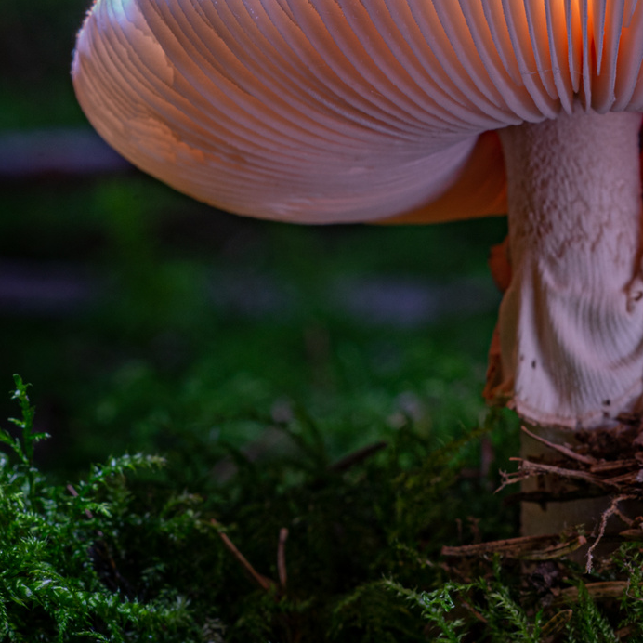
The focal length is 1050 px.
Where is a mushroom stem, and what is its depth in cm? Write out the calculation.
Pixel: (575, 272)
Edges: (575, 426), (578, 110)
Size in pixels = sqrt((578 - 575)^2 + (426 - 110)^2) = 316 px
True size ≈ 4.4 cm
Depth = focal length * true size / size in pixels = 1050 * 4.4 / 316 = 14.6 cm
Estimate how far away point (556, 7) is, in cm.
12.0
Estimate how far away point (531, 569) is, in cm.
13.6
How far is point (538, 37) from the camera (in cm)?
12.2
